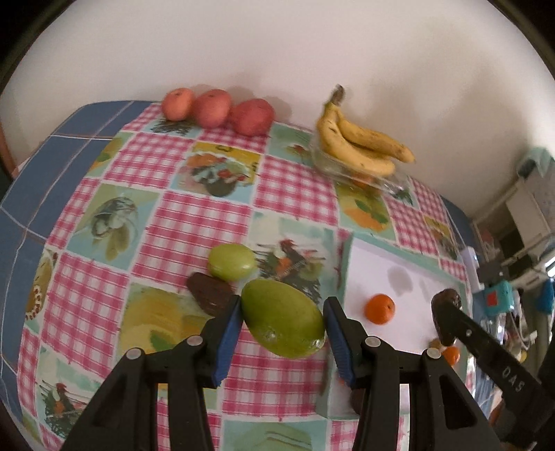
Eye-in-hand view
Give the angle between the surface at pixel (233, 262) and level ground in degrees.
23 degrees
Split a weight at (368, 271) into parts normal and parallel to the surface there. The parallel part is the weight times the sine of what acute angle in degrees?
1 degree
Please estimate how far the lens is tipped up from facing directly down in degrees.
36 degrees
